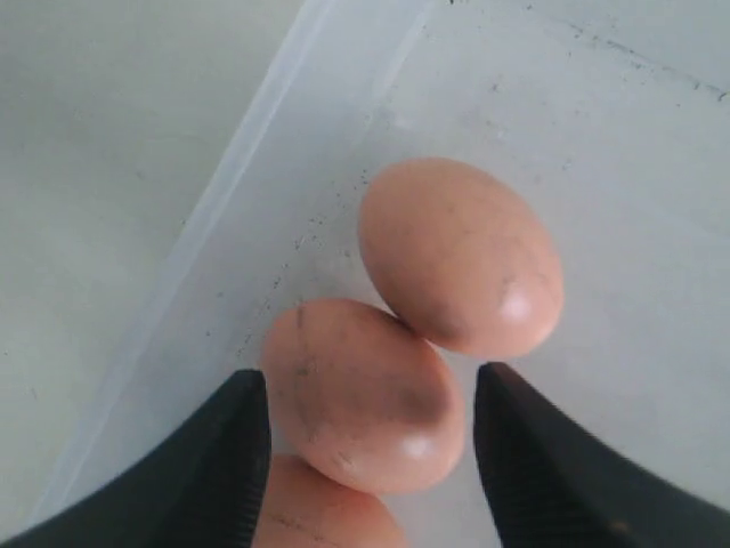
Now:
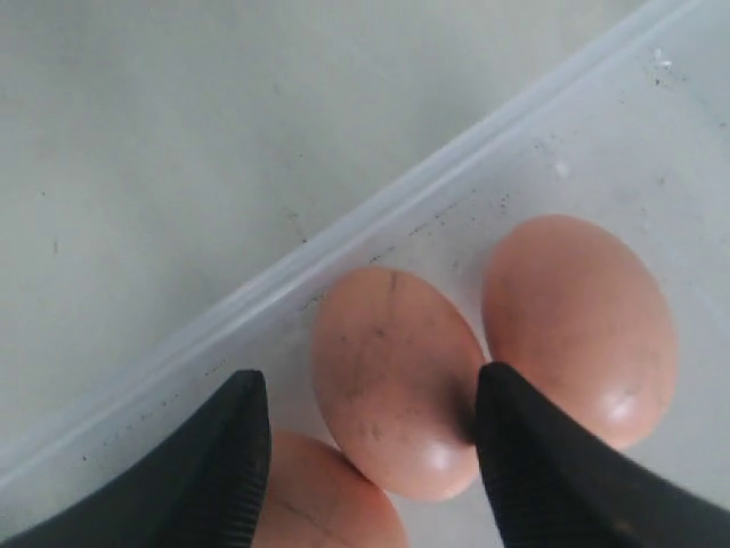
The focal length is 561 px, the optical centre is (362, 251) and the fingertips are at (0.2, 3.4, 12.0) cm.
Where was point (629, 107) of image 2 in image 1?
[437, 37]
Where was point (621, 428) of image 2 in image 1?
[526, 325]
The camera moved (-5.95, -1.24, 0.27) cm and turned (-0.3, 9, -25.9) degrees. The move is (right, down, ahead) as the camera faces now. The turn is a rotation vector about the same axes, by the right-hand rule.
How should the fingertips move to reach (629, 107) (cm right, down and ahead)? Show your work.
Match in image 1: (437, 37)
Lens distortion: small
With the camera's turn undone = (437, 37) rotated by (0.3, -9, 25.9) degrees = (436, 72)
Disparity in x = 436 − 629 = -193 px
Pixels from centre = 436 − 362 = 74 px
Depth = (focal length × move right − pixels from centre × move ahead) / disparity = (561 × (-5.95) − 74 × 0.27) / (-193) = (-3337.95 − 19.98) / (-193) = -3357.93 / (-193) = 17.4 cm
Right of the camera = (x − centre x) × depth / focal length = (629 − 362) × 17.4 / 561 = 8.3 cm
Down from the camera = (y − centre y) × depth / focal length = (107 − 251) × 17.4 / 561 = -4.5 cm
Offset = (right, down, depth) − fingertips = (8.3, -4.5, 17.4) − (0.2, 3.4, 12.0) = (8.1, -7.9, 5.4) cm
Between the fingers? no
